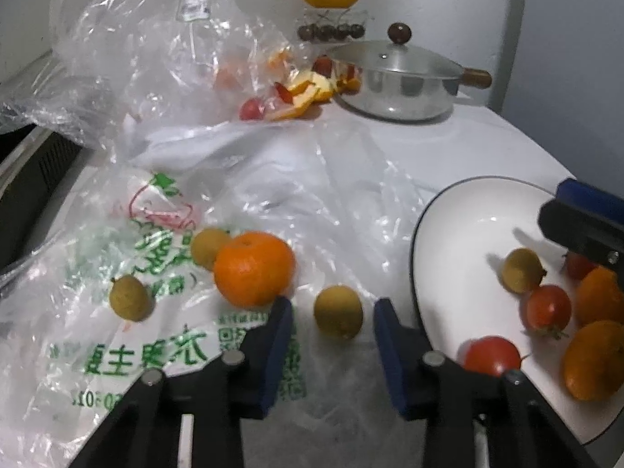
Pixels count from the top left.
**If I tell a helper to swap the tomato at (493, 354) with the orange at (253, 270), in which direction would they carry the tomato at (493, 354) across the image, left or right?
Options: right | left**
left

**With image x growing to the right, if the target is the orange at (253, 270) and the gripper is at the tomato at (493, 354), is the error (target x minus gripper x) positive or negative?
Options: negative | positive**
negative

